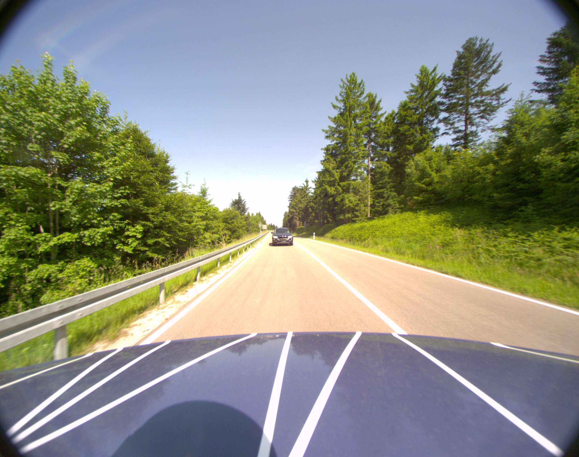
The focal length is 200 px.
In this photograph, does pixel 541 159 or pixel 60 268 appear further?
pixel 541 159

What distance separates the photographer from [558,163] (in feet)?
29.2

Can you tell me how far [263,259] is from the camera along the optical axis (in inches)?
448

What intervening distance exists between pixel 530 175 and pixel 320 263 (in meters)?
11.1

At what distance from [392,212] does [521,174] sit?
1328cm

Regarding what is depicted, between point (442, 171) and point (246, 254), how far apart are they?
23.4 m

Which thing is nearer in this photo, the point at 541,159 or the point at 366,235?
the point at 541,159

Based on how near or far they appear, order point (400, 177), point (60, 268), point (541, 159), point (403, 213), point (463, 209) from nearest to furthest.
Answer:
1. point (60, 268)
2. point (541, 159)
3. point (463, 209)
4. point (403, 213)
5. point (400, 177)

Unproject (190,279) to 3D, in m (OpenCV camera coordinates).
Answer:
(-3.29, 1.59, 6.70)

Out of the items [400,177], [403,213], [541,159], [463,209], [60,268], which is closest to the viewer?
[60,268]

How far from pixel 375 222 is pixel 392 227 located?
15.0 ft

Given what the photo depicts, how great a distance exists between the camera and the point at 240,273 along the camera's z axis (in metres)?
7.88

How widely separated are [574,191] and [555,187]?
2.75 ft

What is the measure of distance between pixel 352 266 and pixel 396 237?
8773mm

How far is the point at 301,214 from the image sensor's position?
70.8 meters

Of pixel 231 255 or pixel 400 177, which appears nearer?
pixel 231 255

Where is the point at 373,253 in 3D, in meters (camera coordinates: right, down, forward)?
(5.40, 1.48, 13.26)

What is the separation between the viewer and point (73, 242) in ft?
26.0

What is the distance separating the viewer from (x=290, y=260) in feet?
35.1

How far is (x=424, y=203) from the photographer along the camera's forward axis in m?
22.7

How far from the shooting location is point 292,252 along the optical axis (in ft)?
47.3

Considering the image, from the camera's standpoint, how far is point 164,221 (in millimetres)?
12728

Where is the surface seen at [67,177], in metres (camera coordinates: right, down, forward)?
(-12.83, -3.06, 11.69)
